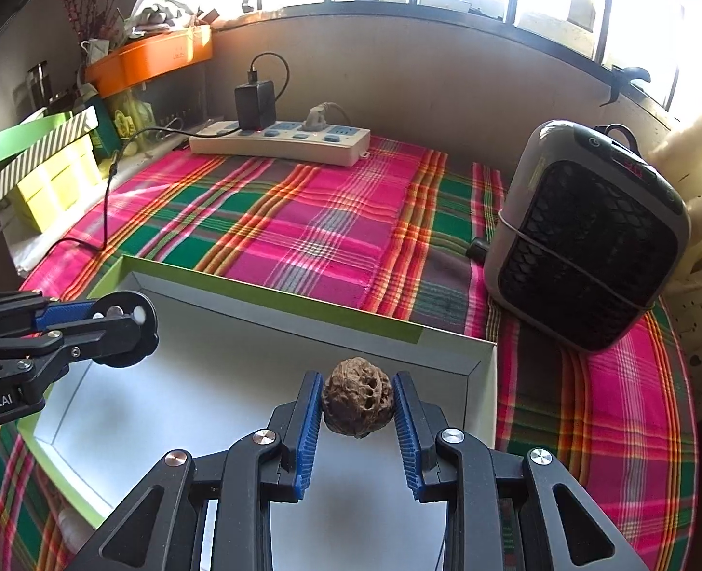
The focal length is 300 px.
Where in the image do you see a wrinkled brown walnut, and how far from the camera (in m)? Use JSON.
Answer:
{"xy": [357, 401], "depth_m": 0.096}

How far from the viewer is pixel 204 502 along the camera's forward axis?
0.190 feet

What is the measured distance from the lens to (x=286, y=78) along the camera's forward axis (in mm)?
415

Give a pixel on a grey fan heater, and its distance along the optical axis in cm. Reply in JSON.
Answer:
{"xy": [583, 237], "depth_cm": 12.0}

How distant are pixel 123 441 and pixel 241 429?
0.252 ft

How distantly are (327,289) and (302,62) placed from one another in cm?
43.0

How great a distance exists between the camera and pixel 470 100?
0.34 m

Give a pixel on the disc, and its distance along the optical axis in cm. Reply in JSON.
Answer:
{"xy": [149, 336], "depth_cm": 12.9}

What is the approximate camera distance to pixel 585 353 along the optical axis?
0.17m

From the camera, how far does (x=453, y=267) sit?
0.21 metres

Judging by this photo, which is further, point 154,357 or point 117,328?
point 154,357

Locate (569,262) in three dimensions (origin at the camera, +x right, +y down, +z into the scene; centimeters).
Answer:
(11.9, -1.5, 13.0)

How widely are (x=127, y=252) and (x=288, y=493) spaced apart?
26.1 centimetres

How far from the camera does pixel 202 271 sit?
0.20 m

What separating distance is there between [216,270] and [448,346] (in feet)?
0.54

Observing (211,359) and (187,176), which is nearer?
(211,359)

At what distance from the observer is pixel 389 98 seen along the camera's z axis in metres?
0.39

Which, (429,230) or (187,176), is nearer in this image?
(429,230)

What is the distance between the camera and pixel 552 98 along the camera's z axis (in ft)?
0.91

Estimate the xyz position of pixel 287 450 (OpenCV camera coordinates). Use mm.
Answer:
(-17, 44, 70)
